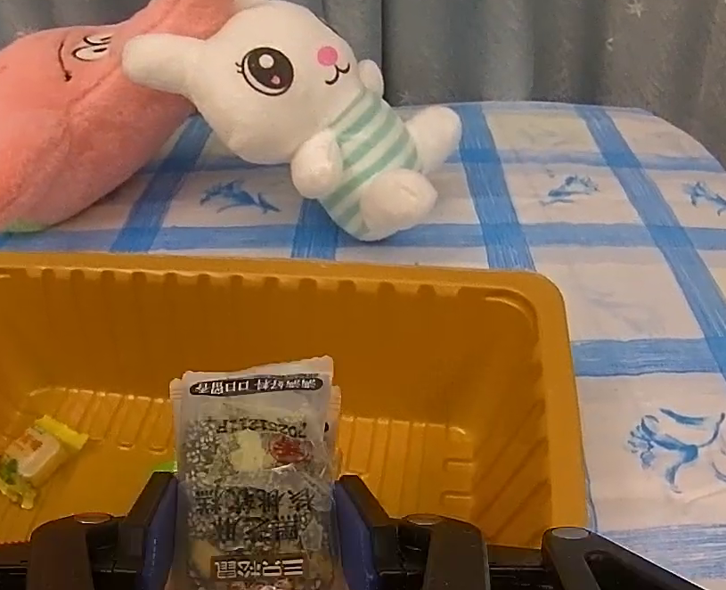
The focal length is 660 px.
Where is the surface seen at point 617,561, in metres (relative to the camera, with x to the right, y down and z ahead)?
(0.036, 0.035, 0.080)

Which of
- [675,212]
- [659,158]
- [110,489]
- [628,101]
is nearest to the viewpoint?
[110,489]

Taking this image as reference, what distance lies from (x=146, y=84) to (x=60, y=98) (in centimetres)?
6.9

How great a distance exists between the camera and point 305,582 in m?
0.126

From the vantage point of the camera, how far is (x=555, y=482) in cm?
18.6

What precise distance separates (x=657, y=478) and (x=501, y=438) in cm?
8.1

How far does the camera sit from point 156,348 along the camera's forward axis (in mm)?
283

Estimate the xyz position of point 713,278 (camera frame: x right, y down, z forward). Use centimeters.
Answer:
(21.4, -1.2, 36.4)

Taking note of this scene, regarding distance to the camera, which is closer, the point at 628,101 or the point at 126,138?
the point at 126,138

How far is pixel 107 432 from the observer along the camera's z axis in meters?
0.280

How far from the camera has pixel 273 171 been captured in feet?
1.568

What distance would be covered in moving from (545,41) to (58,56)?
42.7 centimetres

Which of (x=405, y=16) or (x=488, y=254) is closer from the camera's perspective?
(x=488, y=254)

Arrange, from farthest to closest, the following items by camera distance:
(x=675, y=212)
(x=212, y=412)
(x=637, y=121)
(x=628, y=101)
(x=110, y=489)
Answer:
(x=628, y=101), (x=637, y=121), (x=675, y=212), (x=110, y=489), (x=212, y=412)

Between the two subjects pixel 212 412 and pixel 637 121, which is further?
pixel 637 121

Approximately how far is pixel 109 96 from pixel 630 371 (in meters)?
0.329

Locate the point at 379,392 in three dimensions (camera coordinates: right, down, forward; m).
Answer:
(0.007, 0.041, 0.279)

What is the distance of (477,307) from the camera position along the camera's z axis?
0.834 ft

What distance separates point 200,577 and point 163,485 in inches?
0.82

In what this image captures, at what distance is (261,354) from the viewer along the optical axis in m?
0.277

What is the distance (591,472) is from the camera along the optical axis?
26.3 centimetres

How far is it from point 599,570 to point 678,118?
66.7 cm

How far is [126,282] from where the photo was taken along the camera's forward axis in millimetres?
269
